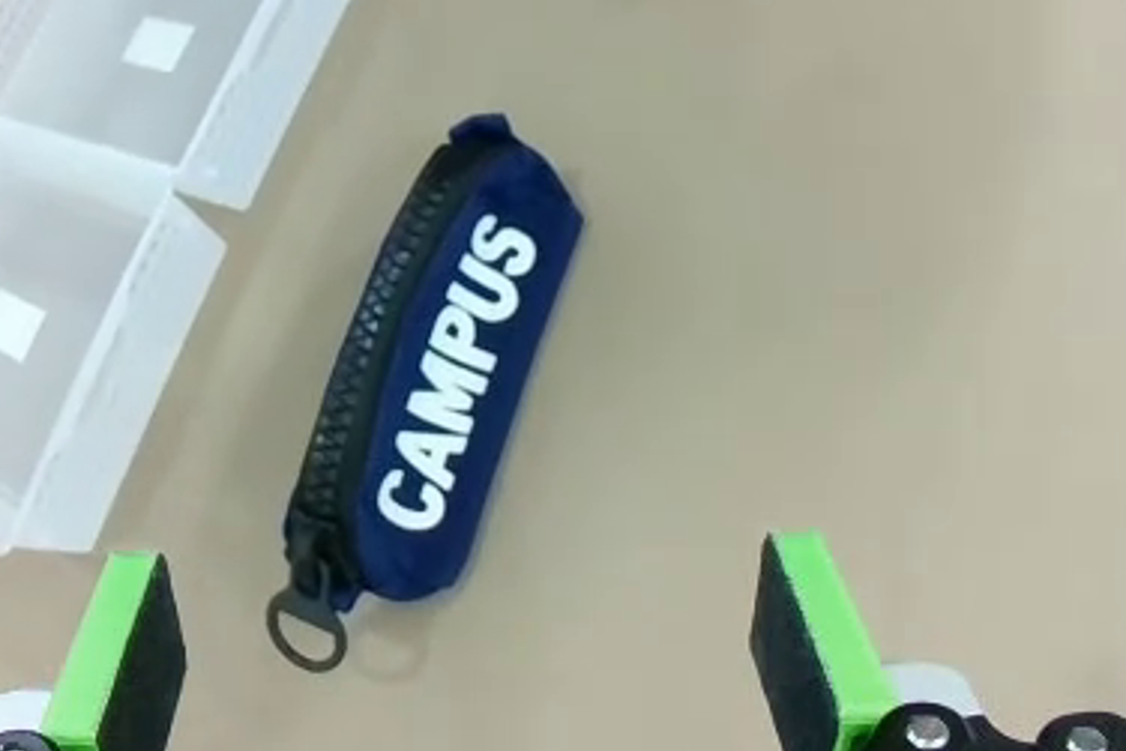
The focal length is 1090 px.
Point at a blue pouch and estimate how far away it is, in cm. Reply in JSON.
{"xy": [480, 246], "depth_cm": 50.6}
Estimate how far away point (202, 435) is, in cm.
57.1
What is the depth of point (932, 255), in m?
0.46
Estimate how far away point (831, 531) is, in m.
0.43
